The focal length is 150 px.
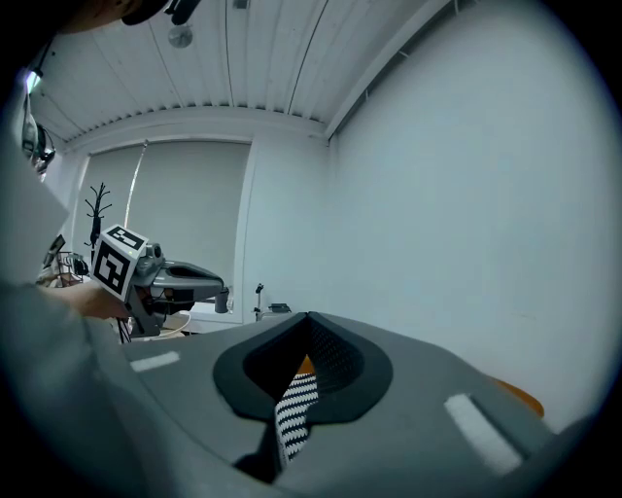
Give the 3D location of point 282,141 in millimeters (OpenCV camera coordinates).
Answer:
(-375, -1404, 1709)

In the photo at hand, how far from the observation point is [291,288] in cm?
173.7

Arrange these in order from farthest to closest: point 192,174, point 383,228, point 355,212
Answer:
point 192,174 > point 355,212 > point 383,228

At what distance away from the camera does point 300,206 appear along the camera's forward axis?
5.827 ft

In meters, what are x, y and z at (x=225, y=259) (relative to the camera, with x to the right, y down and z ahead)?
(-1.064, 0.164, 1.702)

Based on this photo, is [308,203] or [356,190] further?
[308,203]

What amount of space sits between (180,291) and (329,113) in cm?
237.3

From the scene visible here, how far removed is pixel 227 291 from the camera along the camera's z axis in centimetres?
160.6

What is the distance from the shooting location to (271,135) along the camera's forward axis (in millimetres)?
1667

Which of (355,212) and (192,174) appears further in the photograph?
(192,174)

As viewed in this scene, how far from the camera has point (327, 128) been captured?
167.7cm

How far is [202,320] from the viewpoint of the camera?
143.0 centimetres

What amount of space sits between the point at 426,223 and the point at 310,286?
143.6cm

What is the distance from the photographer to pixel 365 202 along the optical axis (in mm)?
1200

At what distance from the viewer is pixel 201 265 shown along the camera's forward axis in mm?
1622

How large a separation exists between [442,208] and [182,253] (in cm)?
253.9

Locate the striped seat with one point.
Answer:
[294, 404]

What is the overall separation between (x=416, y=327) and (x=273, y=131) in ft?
8.195
